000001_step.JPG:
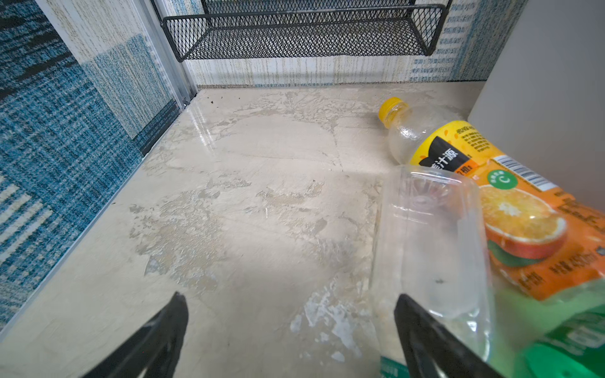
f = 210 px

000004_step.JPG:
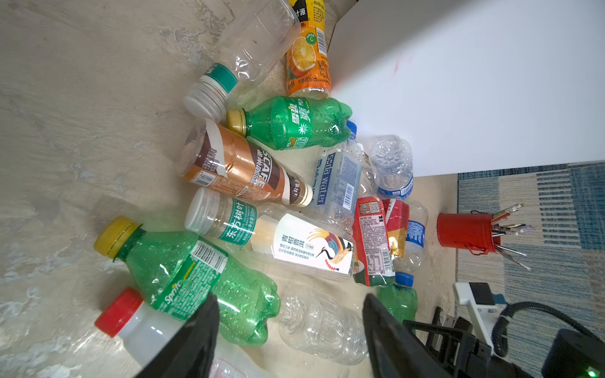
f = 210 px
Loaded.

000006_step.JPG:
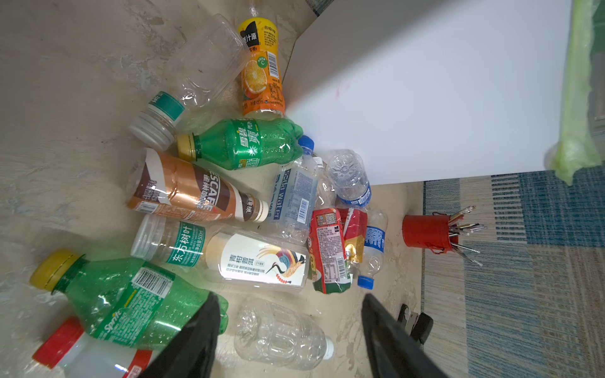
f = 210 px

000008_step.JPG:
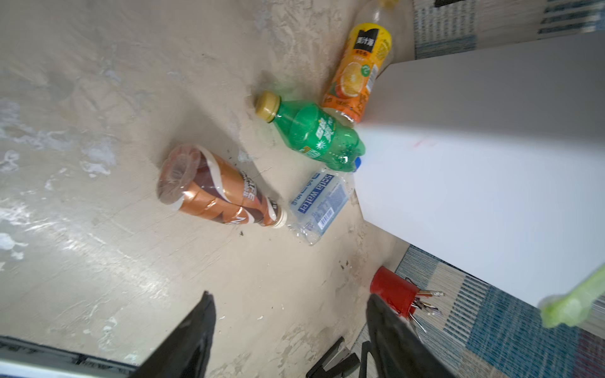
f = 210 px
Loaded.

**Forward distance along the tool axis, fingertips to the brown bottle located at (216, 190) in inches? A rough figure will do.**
Around 4 in

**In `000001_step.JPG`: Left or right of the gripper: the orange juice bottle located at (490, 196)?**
Right

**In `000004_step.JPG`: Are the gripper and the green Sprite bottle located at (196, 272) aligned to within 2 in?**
No

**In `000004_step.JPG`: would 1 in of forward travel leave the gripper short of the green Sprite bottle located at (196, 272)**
Yes

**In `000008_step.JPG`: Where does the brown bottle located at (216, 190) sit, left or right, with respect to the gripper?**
Left

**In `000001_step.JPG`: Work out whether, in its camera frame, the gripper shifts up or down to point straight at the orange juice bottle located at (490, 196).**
Up

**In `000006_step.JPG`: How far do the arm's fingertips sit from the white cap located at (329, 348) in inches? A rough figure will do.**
Around 12 in

